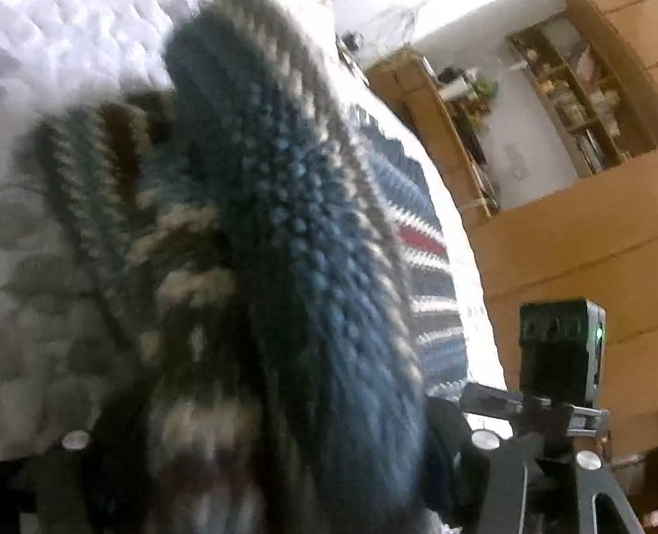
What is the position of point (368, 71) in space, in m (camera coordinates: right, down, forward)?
(0.283, -1.242, 2.206)

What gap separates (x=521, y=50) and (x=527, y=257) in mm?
1516

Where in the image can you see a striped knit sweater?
(297, 249)

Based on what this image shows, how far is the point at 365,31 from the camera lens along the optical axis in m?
1.904

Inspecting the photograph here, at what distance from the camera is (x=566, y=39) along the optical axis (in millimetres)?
1850

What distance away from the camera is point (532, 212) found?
63.69 inches

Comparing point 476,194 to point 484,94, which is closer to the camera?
point 476,194

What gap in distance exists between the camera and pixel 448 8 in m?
1.809

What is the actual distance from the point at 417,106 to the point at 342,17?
0.665m

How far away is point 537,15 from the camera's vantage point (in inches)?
74.05

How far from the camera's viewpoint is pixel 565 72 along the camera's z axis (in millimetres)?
1863

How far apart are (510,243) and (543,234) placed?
175 mm

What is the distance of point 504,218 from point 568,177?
0.756 meters

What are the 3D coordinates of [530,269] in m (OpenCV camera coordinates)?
(0.942, 0.007, 1.596)

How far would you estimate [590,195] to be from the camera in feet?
4.790

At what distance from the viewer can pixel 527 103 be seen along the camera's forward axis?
6.968 feet
